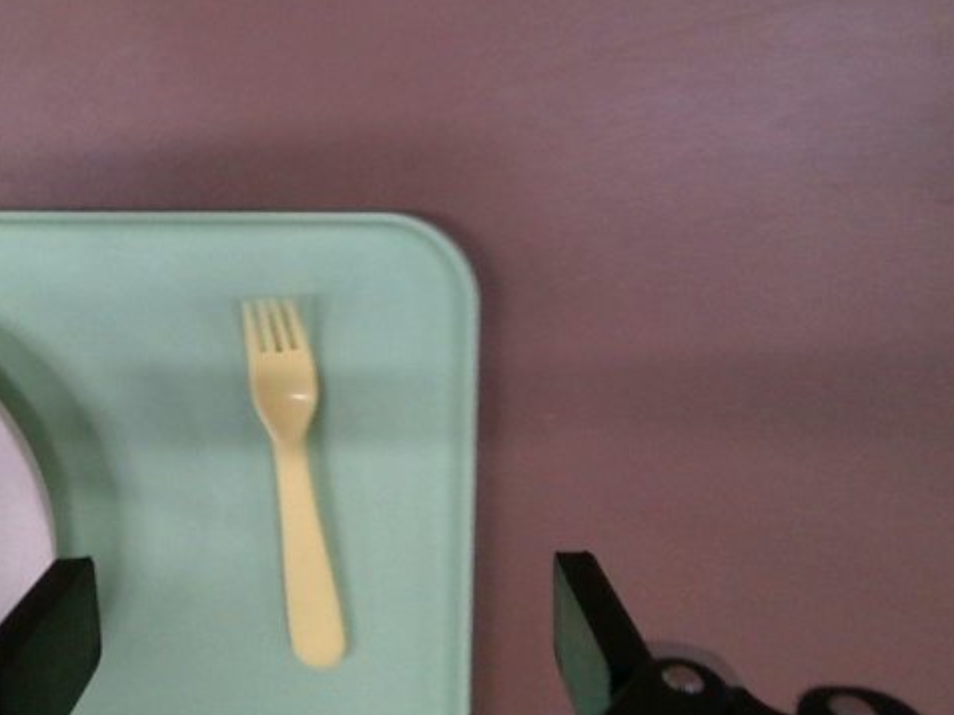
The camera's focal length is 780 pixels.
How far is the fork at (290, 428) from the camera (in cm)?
32.6
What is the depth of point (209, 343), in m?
0.305
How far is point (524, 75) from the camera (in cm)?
27.3
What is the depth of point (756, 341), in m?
0.279
